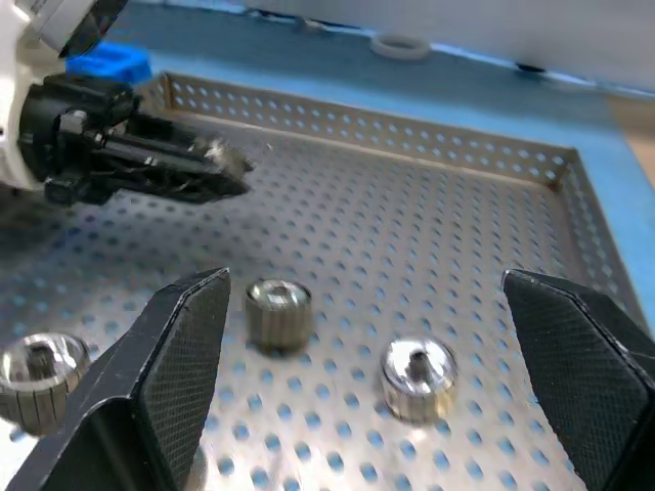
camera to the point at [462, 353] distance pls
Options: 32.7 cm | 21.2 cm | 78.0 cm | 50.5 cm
21.2 cm
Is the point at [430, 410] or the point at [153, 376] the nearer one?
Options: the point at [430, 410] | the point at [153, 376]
the point at [153, 376]
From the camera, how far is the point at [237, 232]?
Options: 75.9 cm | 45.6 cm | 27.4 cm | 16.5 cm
27.4 cm
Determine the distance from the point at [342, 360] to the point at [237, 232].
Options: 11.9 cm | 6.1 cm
11.9 cm
